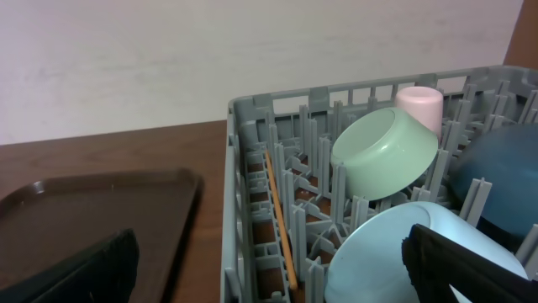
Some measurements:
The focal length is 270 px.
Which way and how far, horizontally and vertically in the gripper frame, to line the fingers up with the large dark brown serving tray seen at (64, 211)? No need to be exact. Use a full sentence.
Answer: To center the large dark brown serving tray seen at (64, 211) on the tool axis, the gripper moves 12 inches to the left and 7 inches down.
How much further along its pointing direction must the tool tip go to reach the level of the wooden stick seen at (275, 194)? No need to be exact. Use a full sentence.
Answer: The gripper's remaining advance to be level with the wooden stick seen at (275, 194) is 9 inches.
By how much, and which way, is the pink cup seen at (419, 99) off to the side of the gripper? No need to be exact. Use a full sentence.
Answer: In the left-right direction, the pink cup seen at (419, 99) is displaced from the claw by 8 inches to the right.
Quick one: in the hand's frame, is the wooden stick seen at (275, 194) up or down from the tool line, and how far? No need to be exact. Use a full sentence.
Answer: The gripper's vertical error to the wooden stick seen at (275, 194), expressed in its own frame, is 5 inches down.
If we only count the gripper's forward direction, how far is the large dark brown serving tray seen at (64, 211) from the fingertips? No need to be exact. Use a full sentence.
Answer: The large dark brown serving tray seen at (64, 211) lies ahead of the gripper tips, along the gripper axis, by 10 inches.
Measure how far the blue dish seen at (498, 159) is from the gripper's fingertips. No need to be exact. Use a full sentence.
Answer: The gap from the gripper tips to the blue dish seen at (498, 159) is around 10 inches.
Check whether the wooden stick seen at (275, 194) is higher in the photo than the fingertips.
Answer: Yes.
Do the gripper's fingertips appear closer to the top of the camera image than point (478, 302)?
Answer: Yes.
